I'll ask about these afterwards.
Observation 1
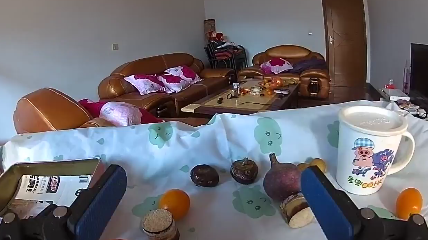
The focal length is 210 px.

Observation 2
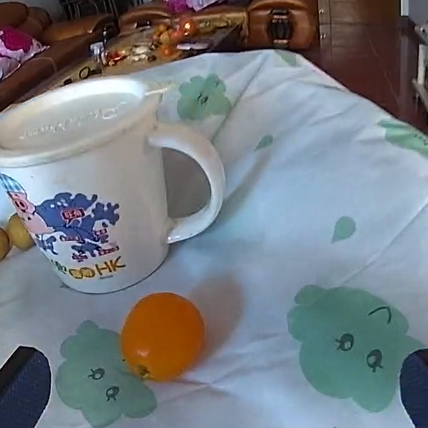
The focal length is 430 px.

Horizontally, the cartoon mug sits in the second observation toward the left.
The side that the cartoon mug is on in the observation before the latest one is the right.
